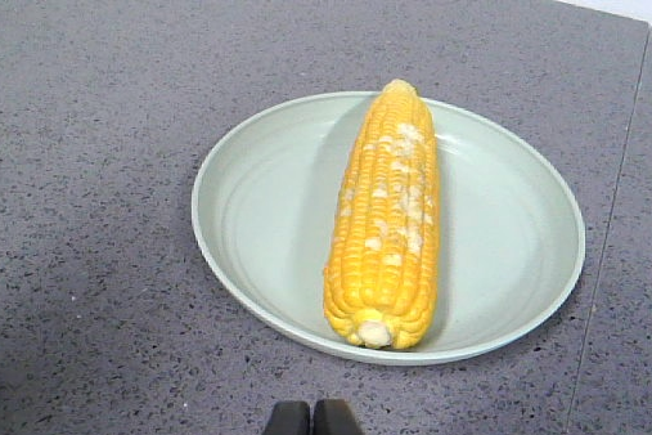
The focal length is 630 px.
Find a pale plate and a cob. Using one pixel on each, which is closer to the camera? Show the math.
Pale plate: at (264, 198), depth ~ 35.7 cm
Cob: at (381, 269), depth ~ 27.3 cm
Depths: 27.3 < 35.7
Answer: cob
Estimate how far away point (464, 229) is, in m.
0.35
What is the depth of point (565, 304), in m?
0.33
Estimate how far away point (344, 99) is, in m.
0.40
